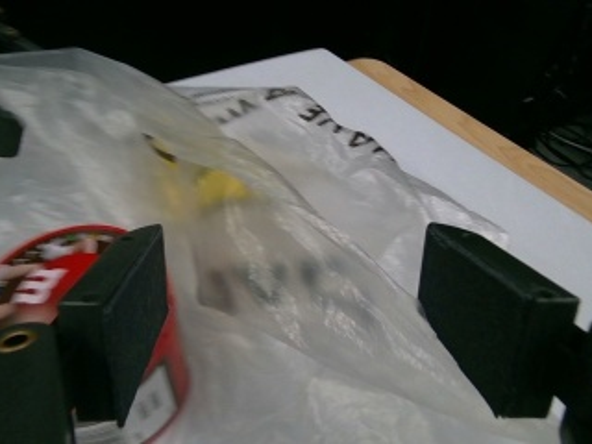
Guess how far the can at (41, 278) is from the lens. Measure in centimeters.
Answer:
Maybe 12.5 centimeters.
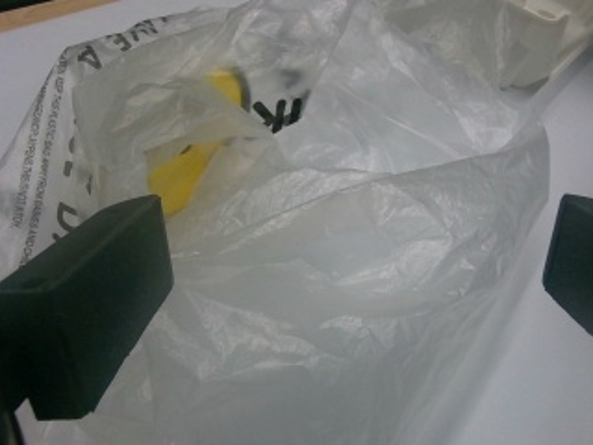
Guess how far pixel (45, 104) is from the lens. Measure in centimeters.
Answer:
Maybe 21.5 centimeters.
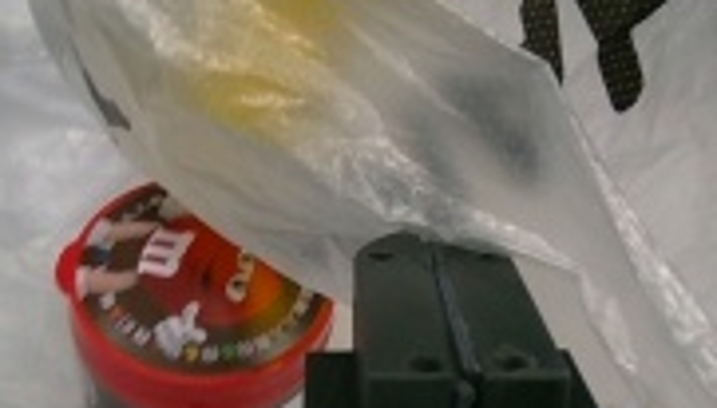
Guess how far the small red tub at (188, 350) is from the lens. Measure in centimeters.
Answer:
Maybe 19.0 centimeters.
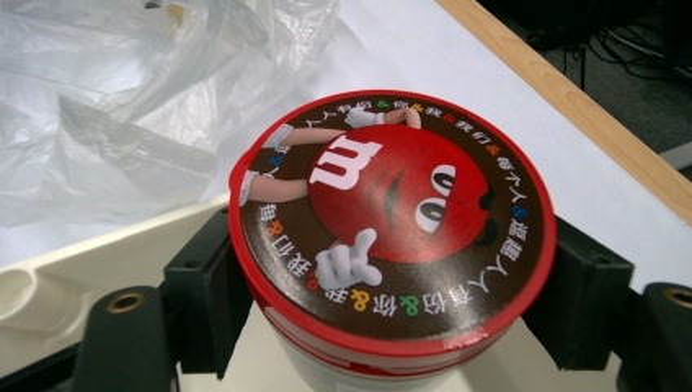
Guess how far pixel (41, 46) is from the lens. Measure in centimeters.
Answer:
Maybe 29.2 centimeters.
